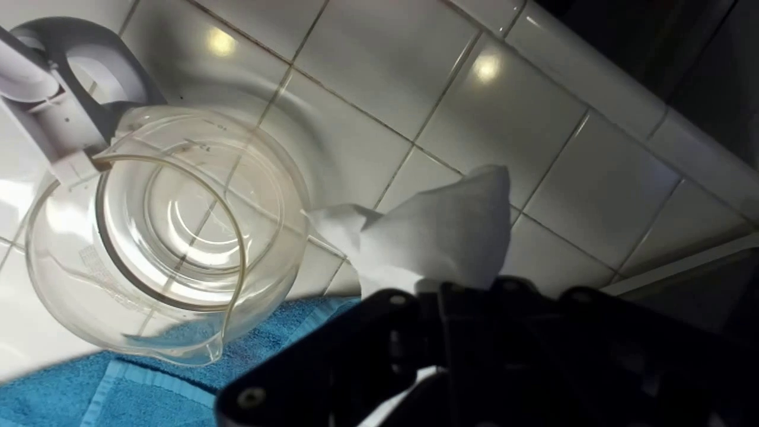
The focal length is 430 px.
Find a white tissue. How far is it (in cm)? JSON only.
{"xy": [436, 241], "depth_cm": 15.2}
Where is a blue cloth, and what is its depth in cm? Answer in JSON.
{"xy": [109, 389], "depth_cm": 35.2}
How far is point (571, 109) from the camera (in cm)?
36.1
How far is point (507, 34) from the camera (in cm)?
34.1
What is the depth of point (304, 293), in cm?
36.7
